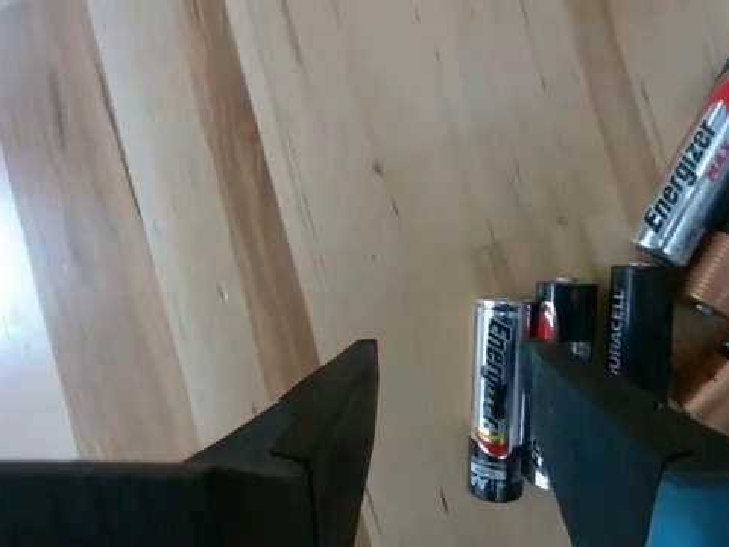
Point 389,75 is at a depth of 13.1cm.
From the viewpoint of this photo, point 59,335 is 16.4cm away.
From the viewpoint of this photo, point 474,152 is 12.5cm away.
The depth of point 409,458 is 13.2cm.
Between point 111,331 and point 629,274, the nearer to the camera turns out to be point 629,274.
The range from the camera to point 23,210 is 16.7cm.
